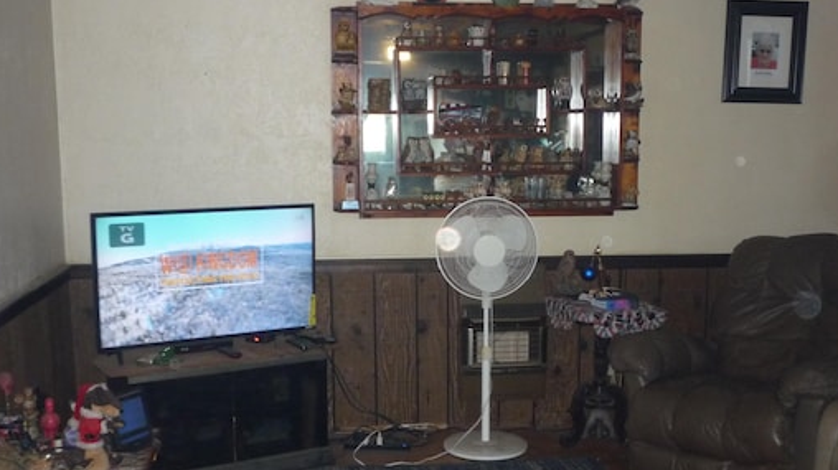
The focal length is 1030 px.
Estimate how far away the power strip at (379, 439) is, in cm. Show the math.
Opposite edges: (345, 440), (424, 439)
True size ≈ 37.9 cm
Size in pixels = √((424 − 345)² + (440 − 439)²) = 79 px
Distance from the camera = focal length × true size / size in pixels = 1030 × 37.9 / 79 = 494.1 cm
